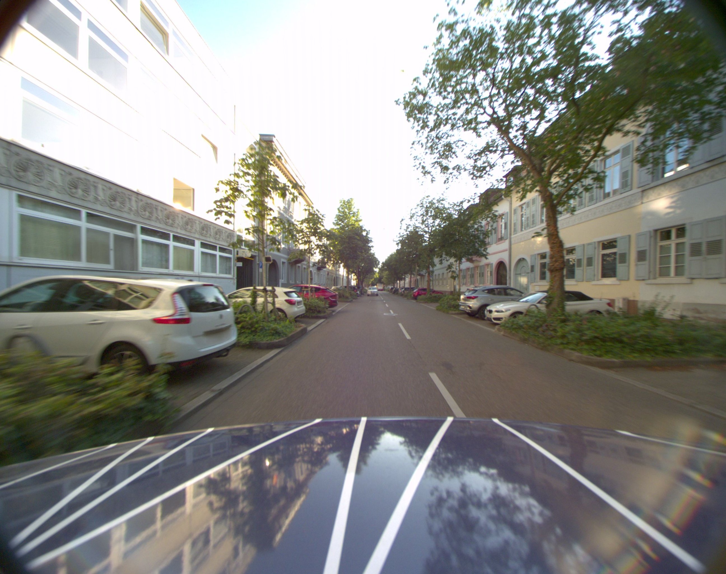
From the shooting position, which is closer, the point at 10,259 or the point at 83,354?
the point at 83,354

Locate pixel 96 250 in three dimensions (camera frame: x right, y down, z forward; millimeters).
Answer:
(-9024, -1341, 8596)

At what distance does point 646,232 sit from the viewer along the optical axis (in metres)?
10.3

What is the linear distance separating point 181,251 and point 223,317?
10.3 metres

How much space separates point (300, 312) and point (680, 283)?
14013 millimetres

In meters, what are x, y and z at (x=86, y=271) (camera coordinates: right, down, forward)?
(-8.86, -0.58, 8.12)

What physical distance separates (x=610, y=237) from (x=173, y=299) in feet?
55.1

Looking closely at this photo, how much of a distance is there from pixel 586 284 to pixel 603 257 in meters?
1.49

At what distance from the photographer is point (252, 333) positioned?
6.53 metres

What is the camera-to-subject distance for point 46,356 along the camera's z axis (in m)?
3.49

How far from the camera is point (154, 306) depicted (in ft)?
12.1

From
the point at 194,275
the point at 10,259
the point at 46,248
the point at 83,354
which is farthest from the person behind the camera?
the point at 194,275

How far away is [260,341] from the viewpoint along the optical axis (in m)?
6.39

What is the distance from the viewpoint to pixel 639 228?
1066cm

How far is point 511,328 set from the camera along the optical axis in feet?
27.4

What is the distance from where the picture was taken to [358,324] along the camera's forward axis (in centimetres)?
1101

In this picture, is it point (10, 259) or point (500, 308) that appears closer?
point (10, 259)

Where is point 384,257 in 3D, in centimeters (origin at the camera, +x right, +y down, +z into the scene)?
(494, -791, 6336)

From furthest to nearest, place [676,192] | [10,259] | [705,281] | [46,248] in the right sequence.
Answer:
[676,192]
[705,281]
[46,248]
[10,259]

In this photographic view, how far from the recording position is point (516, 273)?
797 inches

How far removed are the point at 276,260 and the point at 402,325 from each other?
1638 centimetres

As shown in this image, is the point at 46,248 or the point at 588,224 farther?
the point at 588,224

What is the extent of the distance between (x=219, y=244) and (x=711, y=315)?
69.3ft
